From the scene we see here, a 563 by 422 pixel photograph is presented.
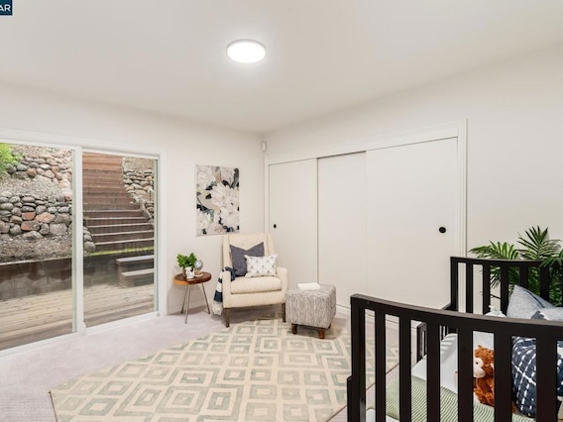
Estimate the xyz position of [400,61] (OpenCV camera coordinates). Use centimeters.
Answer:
(93, -116, 241)

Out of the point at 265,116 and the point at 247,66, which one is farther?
the point at 265,116

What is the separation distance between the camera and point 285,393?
207cm

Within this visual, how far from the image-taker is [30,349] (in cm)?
269

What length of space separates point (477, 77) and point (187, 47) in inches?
92.3

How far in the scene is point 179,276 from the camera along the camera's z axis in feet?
11.3

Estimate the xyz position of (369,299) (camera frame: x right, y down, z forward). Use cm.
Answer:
(34, 35, 121)

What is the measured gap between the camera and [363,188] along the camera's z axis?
3.50 m

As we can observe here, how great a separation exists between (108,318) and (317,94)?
326 centimetres

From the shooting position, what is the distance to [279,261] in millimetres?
4436

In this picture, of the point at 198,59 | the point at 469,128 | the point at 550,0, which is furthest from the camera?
the point at 469,128

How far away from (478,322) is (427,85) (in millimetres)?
2564

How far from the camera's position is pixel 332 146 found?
12.2 ft

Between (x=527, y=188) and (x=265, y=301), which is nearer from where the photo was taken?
(x=527, y=188)

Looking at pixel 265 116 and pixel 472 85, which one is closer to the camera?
pixel 472 85

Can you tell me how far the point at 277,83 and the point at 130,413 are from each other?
272 centimetres

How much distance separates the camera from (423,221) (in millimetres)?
2972

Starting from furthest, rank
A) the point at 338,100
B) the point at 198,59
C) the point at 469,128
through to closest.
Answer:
1. the point at 338,100
2. the point at 469,128
3. the point at 198,59

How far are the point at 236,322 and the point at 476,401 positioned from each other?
8.11 ft

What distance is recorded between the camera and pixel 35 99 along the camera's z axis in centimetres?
269

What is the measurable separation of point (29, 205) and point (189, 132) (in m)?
1.86

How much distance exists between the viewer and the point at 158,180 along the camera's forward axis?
11.7ft

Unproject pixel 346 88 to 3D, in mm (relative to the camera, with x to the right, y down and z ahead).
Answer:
(613, -1166, 2925)
